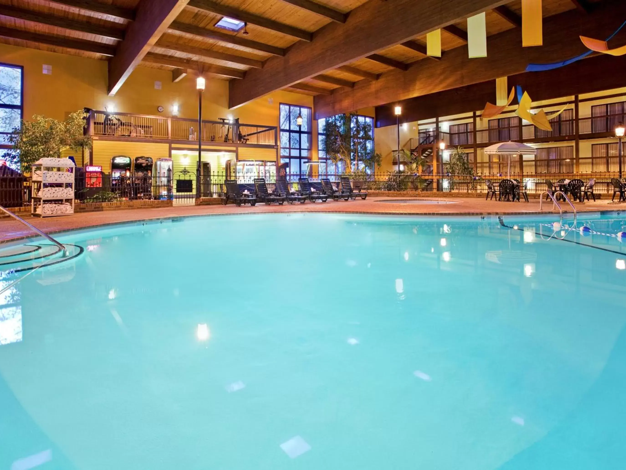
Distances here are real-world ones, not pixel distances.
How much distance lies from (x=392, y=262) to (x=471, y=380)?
2.85 meters

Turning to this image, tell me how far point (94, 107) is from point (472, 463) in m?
18.7

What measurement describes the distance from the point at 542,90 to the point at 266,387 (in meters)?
20.3

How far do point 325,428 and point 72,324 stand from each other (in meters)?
2.02

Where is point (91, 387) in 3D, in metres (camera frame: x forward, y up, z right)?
(1.93, -0.69, -1.00)

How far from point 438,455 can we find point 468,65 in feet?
46.4

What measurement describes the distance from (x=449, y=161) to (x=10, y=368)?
22362 mm

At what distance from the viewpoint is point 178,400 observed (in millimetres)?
1813

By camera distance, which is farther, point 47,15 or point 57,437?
point 47,15

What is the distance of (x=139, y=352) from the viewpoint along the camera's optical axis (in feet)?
7.66

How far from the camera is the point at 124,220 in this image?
8110mm

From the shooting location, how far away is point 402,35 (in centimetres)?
960

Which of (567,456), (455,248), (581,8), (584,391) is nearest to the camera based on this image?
(567,456)

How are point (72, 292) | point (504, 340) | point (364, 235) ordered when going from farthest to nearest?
point (364, 235) → point (72, 292) → point (504, 340)

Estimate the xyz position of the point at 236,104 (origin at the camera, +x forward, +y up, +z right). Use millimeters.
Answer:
(18962, 5788, -3401)

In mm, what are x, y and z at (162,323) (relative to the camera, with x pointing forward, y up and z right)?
(2835, -587, -1002)

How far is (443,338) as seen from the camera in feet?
8.36

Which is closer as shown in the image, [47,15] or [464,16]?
[464,16]

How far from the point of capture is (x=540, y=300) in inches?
132

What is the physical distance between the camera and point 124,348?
238cm

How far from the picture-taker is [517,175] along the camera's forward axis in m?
20.2

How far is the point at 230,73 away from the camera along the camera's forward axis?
57.7 feet

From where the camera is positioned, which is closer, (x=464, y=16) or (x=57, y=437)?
(x=57, y=437)
